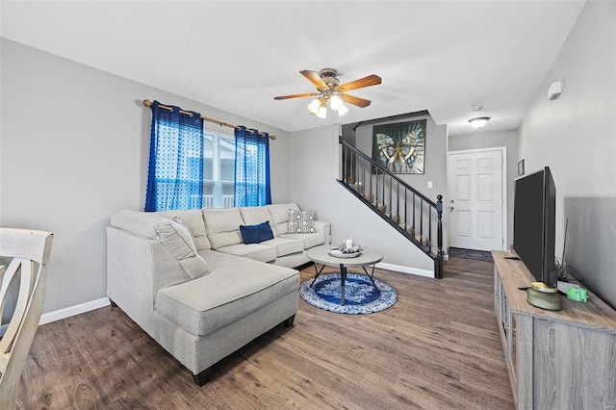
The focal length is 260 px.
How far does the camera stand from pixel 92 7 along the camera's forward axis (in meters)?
1.77

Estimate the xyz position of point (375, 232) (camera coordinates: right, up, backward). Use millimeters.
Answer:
(1105, -447, -4184)

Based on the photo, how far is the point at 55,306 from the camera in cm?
239

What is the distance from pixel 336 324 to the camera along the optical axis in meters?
2.34

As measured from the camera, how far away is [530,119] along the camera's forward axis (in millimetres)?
3322

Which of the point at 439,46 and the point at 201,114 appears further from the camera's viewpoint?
the point at 201,114

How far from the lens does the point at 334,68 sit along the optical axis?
8.31 ft

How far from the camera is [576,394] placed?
44.1 inches

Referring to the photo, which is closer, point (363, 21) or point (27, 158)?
point (363, 21)

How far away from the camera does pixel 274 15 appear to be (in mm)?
1833

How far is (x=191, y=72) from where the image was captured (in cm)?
270

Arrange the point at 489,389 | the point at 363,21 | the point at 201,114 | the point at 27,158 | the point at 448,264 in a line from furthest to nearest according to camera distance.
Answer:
1. the point at 448,264
2. the point at 201,114
3. the point at 27,158
4. the point at 363,21
5. the point at 489,389

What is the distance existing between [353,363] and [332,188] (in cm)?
317

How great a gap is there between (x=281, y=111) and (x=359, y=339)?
127 inches

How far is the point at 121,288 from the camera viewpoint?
231cm

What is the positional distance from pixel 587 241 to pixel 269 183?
396 centimetres

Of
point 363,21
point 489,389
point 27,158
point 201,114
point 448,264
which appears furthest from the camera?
point 448,264

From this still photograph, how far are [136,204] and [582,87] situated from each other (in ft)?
13.4

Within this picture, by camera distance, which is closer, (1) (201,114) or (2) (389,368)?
(2) (389,368)

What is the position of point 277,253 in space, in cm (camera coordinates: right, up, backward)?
(-41, -65, -346)

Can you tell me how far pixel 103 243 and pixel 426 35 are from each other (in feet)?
11.8

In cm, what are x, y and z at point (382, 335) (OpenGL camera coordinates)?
(63, -110, -216)

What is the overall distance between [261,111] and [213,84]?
40.5 inches
